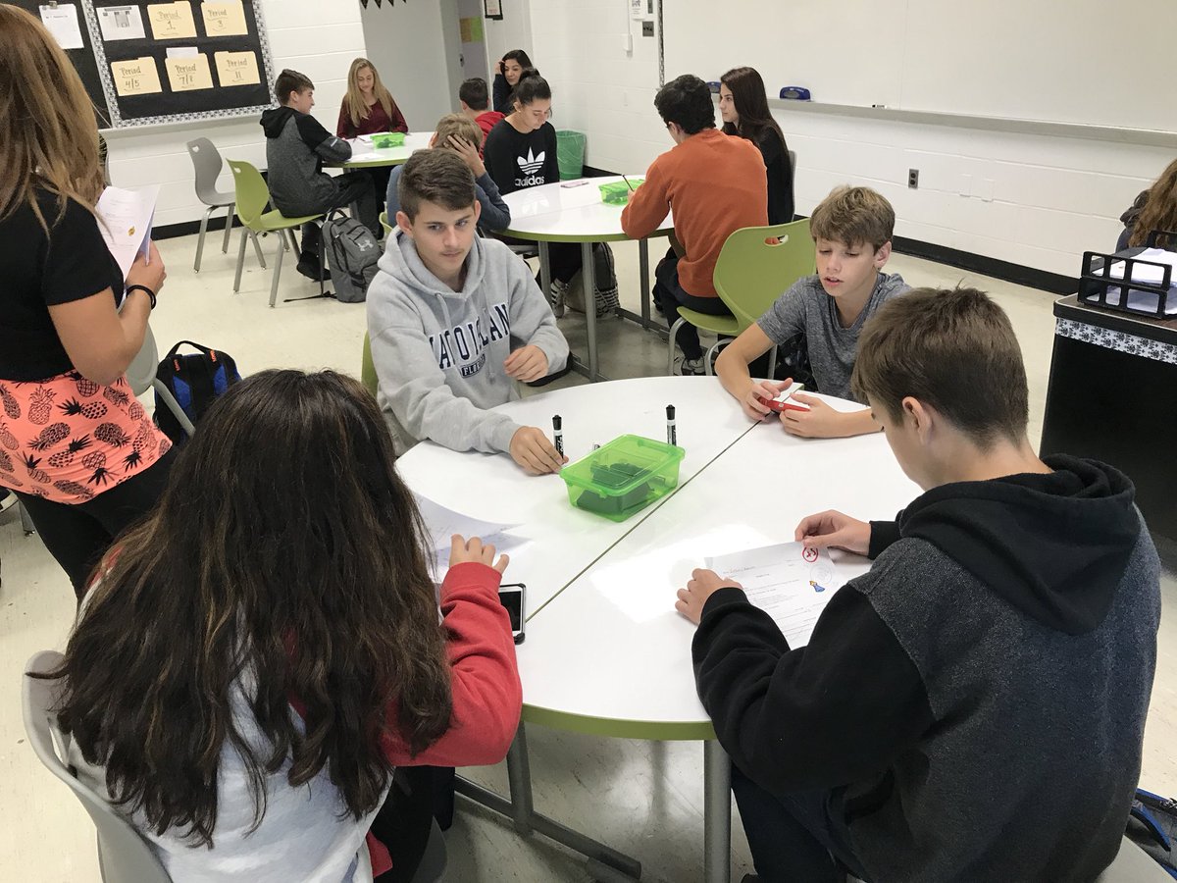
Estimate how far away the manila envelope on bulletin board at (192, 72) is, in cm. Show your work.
Edge pixels: (166, 71), (210, 71)
Real size across the view ≈ 33.2 cm
Size in pixels = 210 − 166 = 44 px
Focal length ≈ 900 px
Depth = focal length × real size ÷ size in pixels = 900 × 33.2 ÷ 44 = 679.1 cm
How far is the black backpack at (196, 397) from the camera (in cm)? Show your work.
Edge pixels: (228, 354), (161, 431)
Real size across the view ≈ 32.5 cm
Size in pixels = √((228 − 161)² + (431 − 354)²) = 102 px
Depth = focal length × real size ÷ size in pixels = 900 × 32.5 ÷ 102 = 286.8 cm
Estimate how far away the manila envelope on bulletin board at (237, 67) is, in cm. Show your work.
Edge pixels: (216, 69), (258, 69)
Real size across the view ≈ 32.1 cm
Size in pixels = 258 − 216 = 42 px
Depth = focal length × real size ÷ size in pixels = 900 × 32.1 ÷ 42 = 687.9 cm
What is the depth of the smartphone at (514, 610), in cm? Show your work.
Edge pixels: (516, 583), (516, 644)
Real size across the view ≈ 8.5 cm
Size in pixels = 644 − 583 = 61 px
Depth = focal length × real size ÷ size in pixels = 900 × 8.5 ÷ 61 = 125.4 cm
